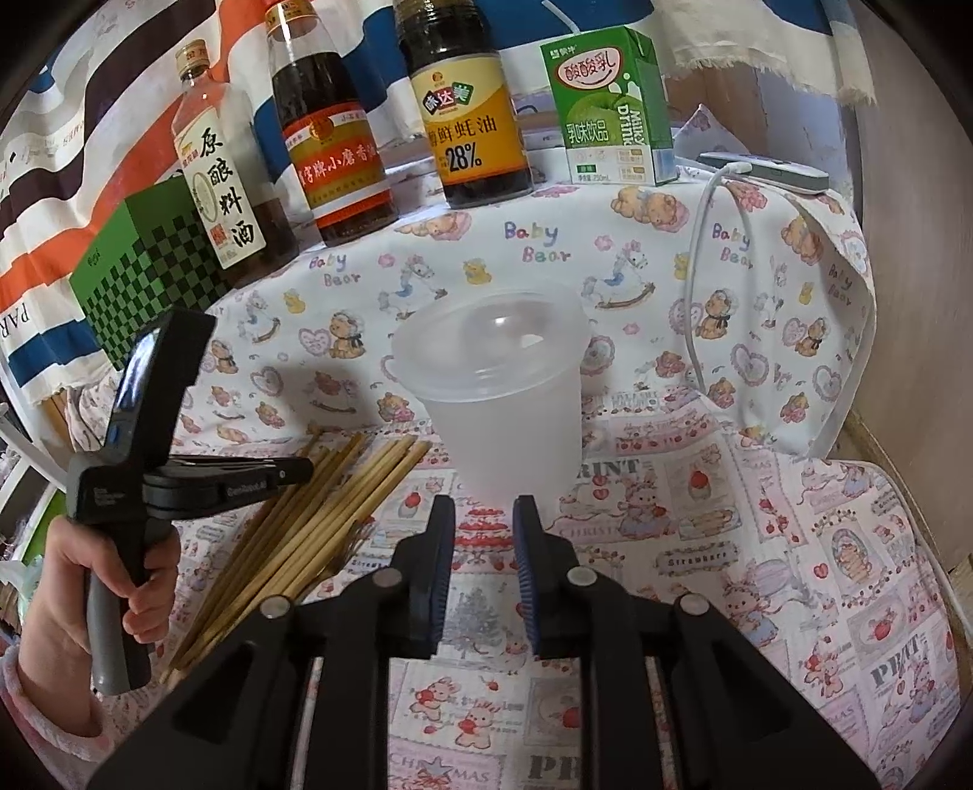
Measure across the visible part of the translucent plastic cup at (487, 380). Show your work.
Actual span ≈ 12.5 cm
Opposite edges: (478, 497), (495, 287)
Span in the image = √((495 - 478)² + (497 - 287)²) = 211 px
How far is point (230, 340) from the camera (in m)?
0.254
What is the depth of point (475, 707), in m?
0.122
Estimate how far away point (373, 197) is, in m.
0.220
